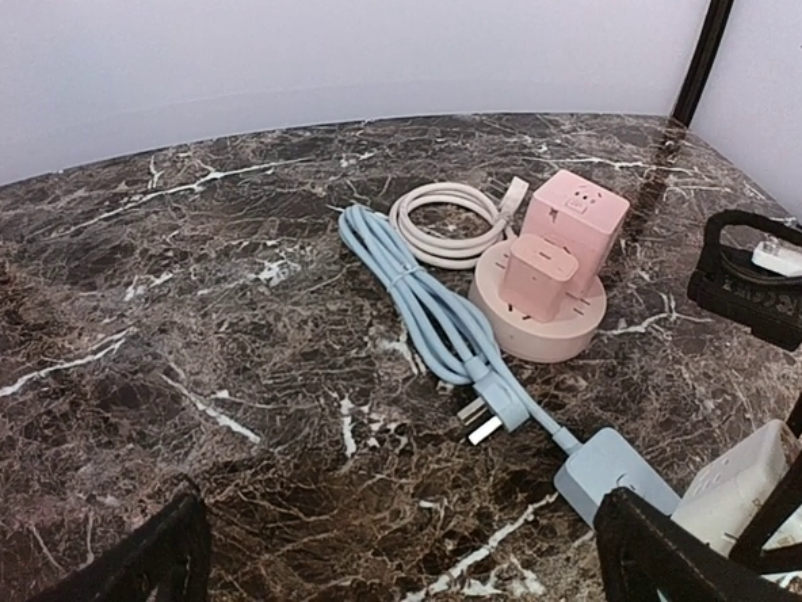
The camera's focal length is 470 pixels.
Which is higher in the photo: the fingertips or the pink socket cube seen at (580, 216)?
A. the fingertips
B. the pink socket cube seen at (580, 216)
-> B. the pink socket cube seen at (580, 216)
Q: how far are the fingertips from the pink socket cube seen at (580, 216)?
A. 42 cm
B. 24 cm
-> B. 24 cm
